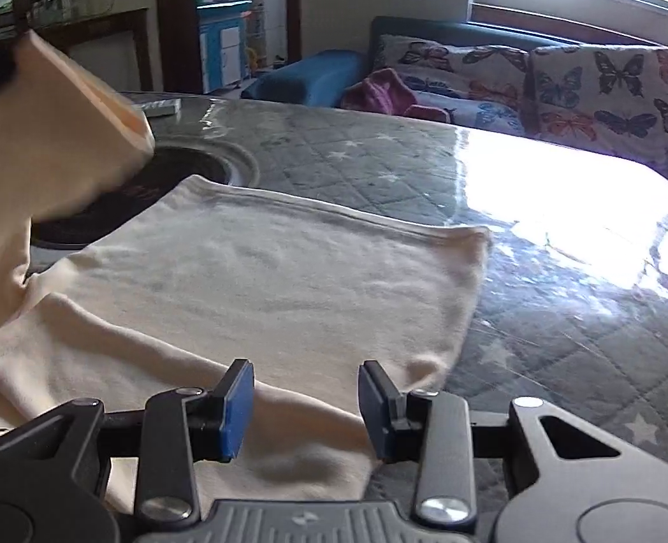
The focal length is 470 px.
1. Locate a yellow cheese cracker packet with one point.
Not visible.
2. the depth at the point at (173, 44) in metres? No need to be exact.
2.4 meters.
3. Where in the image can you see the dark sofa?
(547, 39)
